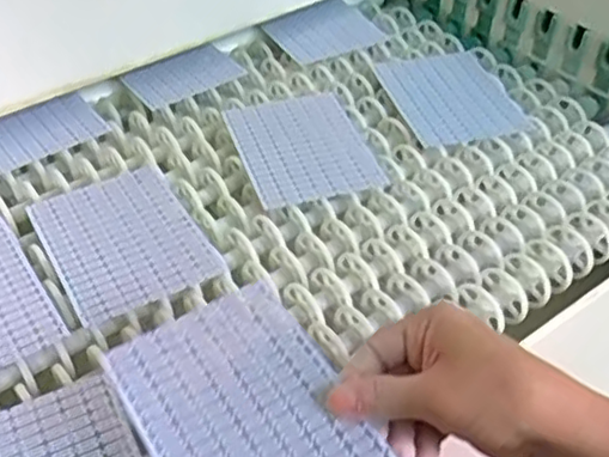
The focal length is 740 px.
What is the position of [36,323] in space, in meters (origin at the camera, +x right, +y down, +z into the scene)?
(-0.169, 0.060, 0.458)

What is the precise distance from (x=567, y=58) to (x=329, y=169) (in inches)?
11.16

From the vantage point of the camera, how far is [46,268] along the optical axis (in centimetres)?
50.2

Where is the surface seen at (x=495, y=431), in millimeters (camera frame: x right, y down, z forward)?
(89, 95, 346)

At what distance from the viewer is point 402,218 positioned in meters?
0.553

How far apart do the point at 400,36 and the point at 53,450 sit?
1.755 feet

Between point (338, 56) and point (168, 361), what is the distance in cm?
42.2

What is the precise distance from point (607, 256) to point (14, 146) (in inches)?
18.71

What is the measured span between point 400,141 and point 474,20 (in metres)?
0.225

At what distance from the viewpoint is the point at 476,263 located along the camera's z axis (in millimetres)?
541

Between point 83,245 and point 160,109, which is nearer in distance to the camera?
point 83,245

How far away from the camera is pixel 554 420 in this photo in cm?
33.9

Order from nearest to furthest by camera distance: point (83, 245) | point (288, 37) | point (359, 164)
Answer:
point (83, 245), point (359, 164), point (288, 37)

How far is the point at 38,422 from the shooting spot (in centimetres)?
40.6

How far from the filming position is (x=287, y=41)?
0.737 m

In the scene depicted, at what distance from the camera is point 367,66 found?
70.3 cm

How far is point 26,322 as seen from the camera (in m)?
0.458

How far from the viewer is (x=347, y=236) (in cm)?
53.5

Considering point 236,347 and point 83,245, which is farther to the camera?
point 83,245

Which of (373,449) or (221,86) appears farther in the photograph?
(221,86)

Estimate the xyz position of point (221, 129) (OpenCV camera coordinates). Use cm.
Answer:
(-7.2, -8.6, 63.5)

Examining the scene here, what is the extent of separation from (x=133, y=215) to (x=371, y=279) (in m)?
0.179

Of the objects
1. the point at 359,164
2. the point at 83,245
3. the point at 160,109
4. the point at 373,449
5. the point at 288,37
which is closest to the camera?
the point at 373,449
